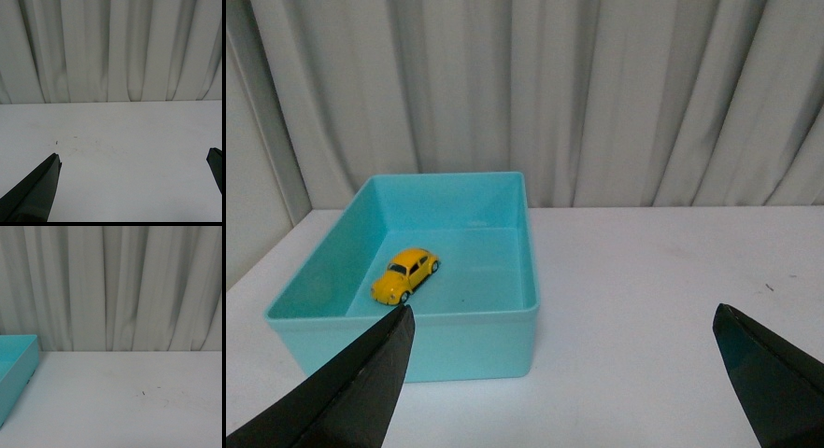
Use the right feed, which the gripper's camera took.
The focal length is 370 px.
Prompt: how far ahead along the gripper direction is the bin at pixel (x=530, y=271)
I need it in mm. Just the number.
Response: 226

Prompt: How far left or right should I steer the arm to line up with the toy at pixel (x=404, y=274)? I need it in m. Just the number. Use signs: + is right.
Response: -0.155

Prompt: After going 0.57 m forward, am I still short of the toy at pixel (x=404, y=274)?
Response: no

